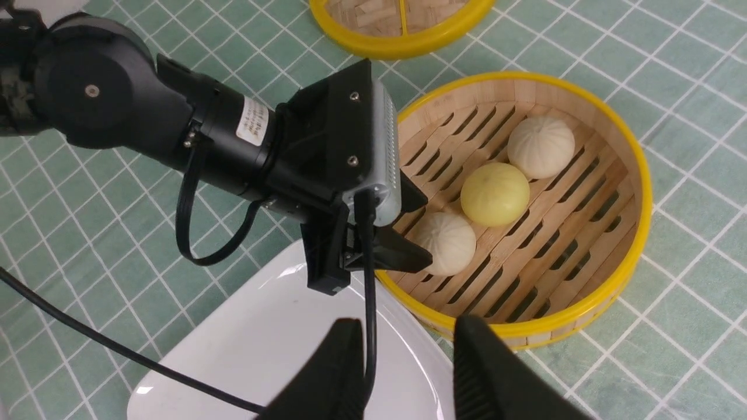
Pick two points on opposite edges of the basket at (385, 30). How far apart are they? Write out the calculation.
Actual size ≈ 16.3 cm
Opposite edges: (323, 29), (470, 29)
Size in the image = 470 − 323 = 147 px
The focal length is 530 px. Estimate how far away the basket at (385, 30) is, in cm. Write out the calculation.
Depth = focal length × actual size / size in the image = 530 × 16.3 / 147 = 58.8 cm
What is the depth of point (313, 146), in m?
0.294
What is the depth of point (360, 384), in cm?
10.8
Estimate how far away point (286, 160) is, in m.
0.297
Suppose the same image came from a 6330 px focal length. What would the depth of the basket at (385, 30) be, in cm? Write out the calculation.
Depth = focal length × actual size / size in the image = 6330 × 16.3 / 147 = 701.9 cm
